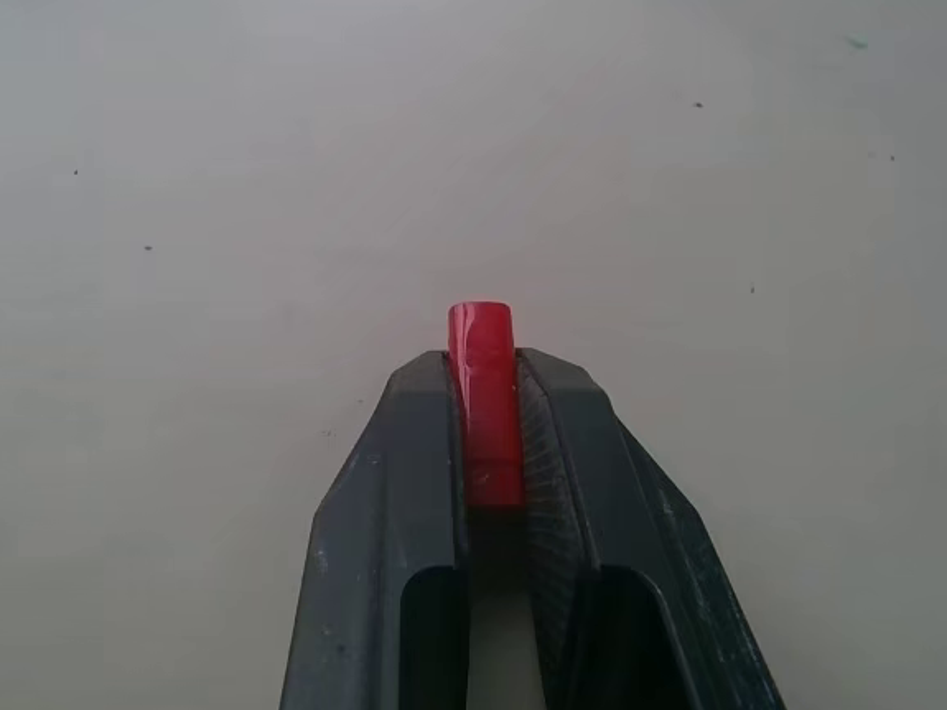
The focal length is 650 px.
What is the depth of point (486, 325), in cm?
9.7
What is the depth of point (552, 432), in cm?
7.4
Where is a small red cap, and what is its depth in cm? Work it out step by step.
Location: (480, 326)
Edges: (478, 301), (492, 507)
Apparent span = sqrt((492 - 478)^2 + (507 - 301)^2) = 206 px
True span: about 3.1 cm
Distance from the camera = focal length * true span / apparent span = 650 * 3.1 / 206 = 9.8 cm
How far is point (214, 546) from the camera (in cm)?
9.3
